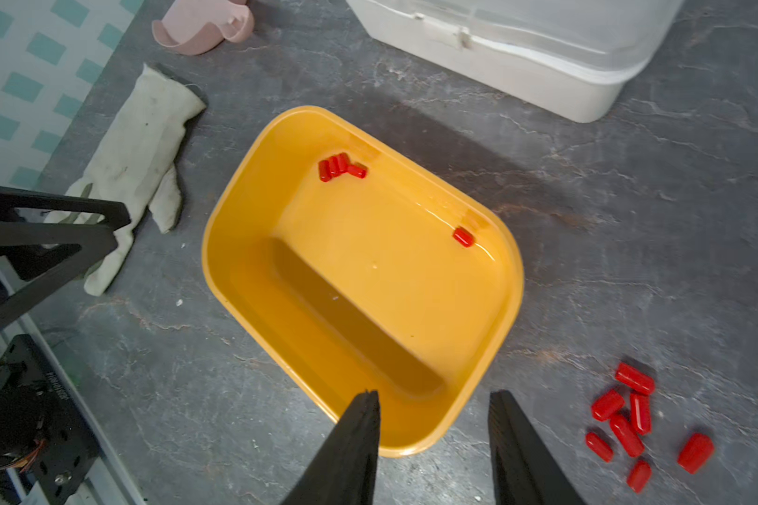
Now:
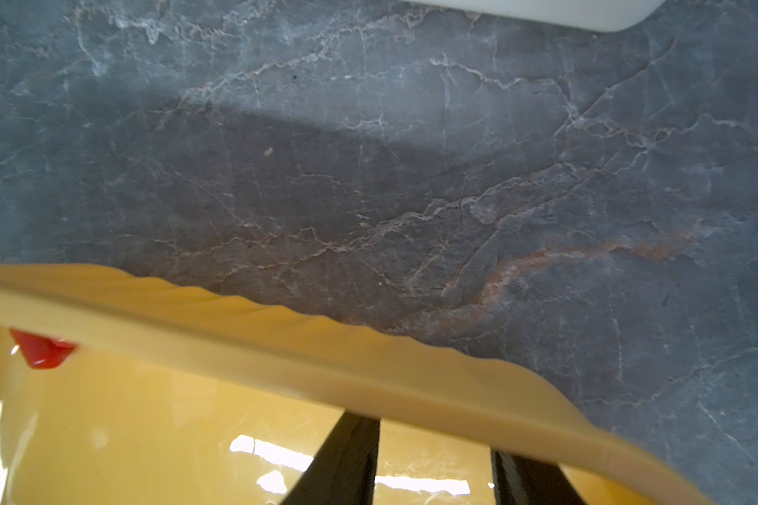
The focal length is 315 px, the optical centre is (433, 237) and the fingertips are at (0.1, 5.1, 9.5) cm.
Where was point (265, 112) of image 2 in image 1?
[429, 116]
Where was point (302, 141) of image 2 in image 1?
[439, 131]
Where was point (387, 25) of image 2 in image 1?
[487, 96]
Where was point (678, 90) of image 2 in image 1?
[605, 155]
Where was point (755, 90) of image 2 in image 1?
[643, 166]
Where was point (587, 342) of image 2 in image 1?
[527, 249]
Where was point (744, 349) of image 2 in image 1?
[599, 279]
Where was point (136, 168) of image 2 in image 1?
[375, 122]
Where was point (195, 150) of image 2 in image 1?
[398, 122]
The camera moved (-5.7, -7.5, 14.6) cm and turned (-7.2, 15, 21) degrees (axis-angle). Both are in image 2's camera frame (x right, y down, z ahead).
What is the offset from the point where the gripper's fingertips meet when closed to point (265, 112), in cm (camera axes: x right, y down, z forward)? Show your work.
Same point in image 1: (429, 116)
Lens distortion: small, but non-square pixels can throw off triangulation
Depth ≈ 12.2 cm
Right of the camera ≈ -6.5 cm
Down from the camera ≈ -4.5 cm
Offset = (right, down, depth) - fingertips = (-6.5, -4.5, 12.2) - (0.1, 5.1, 9.5) = (-6.6, -9.6, 2.7) cm
If I closed now, would that point be between the fingertips? no
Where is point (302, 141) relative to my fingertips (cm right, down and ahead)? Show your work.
Same point in image 1: (439, 131)
Lens distortion: small, but non-square pixels can throw off triangulation
Depth ≈ 12.1 cm
Right of the camera ≈ -5.0 cm
Down from the camera ≈ -3.4 cm
Offset = (right, down, depth) - fingertips = (-5.0, -3.4, 12.1) - (0.1, 5.1, 9.5) = (-5.1, -8.5, 2.6) cm
If I closed now, would that point be between the fingertips? no
